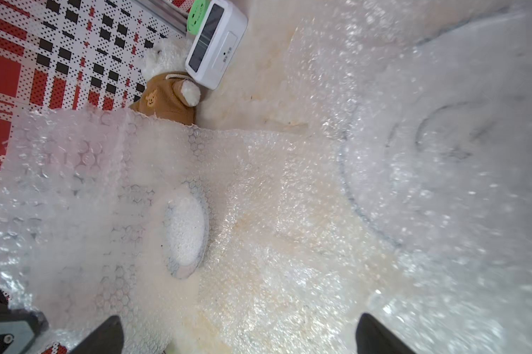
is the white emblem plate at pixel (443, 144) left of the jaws no
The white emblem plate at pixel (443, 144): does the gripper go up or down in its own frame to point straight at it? The gripper should go up.
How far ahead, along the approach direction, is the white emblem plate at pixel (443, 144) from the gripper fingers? 13.1 cm or so.
